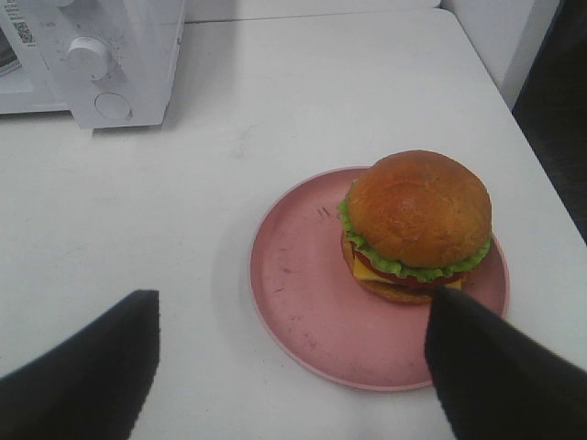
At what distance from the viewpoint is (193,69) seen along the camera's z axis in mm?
611

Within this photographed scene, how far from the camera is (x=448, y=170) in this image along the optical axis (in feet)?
1.091

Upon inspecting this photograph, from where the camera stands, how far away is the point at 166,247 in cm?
42.5

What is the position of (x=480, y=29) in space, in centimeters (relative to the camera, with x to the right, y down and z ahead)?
(24.6, -22.7, 60.8)

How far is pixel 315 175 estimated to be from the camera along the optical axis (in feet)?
1.421

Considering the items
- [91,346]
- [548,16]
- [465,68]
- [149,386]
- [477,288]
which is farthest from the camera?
[465,68]

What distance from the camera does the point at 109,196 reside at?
46.9 centimetres

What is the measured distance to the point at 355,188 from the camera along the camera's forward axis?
0.358 m

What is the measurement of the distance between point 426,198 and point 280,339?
0.495 ft

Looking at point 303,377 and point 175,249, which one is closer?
point 303,377

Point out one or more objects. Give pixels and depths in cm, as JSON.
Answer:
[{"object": "white table", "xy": [275, 102], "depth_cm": 56.1}, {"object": "burger", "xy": [418, 221], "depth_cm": 31.9}, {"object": "round pink plate", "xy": [303, 292], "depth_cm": 38.3}]

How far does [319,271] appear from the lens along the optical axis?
39.5 centimetres

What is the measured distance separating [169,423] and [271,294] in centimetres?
11.9

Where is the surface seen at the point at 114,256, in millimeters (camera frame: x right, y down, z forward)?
(-164, 50, 421)

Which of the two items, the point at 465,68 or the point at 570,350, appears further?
the point at 465,68

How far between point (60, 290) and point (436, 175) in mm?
326

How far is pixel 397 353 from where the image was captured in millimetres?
348

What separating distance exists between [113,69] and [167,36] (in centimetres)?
12.4
